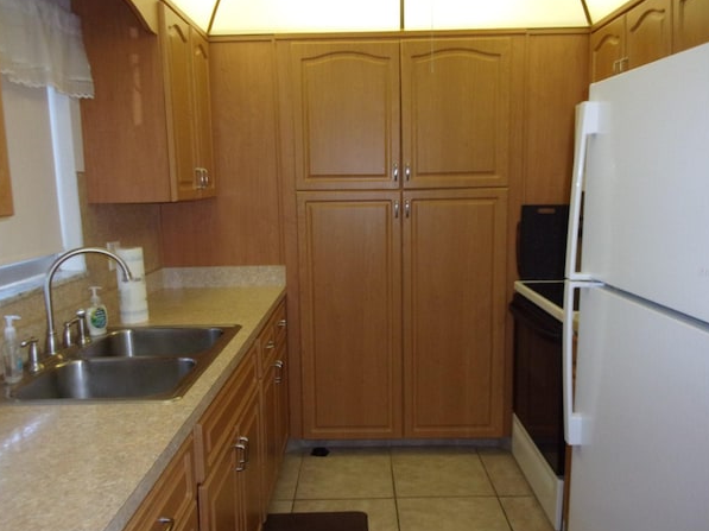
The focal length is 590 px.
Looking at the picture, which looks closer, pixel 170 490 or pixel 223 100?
pixel 170 490

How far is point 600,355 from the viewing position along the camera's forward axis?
1.56m

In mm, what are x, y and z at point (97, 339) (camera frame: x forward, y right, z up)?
(2036, -879, -253)

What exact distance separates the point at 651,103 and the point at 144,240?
227cm

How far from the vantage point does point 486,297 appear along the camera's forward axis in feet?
9.74

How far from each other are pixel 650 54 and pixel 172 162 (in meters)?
1.83

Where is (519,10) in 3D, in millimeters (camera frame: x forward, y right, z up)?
(2893, 808, 1248)

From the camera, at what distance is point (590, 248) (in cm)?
161

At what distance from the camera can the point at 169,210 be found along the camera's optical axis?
301 cm

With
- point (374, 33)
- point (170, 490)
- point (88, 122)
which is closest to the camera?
point (170, 490)

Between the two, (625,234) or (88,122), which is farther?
(88,122)

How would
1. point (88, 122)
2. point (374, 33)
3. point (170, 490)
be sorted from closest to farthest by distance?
point (170, 490)
point (88, 122)
point (374, 33)

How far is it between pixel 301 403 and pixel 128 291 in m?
1.17

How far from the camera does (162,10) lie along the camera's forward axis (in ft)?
7.16

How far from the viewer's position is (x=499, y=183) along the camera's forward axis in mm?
2883

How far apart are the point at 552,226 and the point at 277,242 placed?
1366 mm

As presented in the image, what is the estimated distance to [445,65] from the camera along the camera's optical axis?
282cm

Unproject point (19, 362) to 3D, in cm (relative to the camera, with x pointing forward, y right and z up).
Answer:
(163, -92, -27)

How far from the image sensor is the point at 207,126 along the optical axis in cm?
280

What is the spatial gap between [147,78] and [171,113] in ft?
0.47

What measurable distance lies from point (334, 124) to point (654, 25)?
4.62 feet

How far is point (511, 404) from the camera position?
3037mm

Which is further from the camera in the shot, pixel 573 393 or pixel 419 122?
pixel 419 122
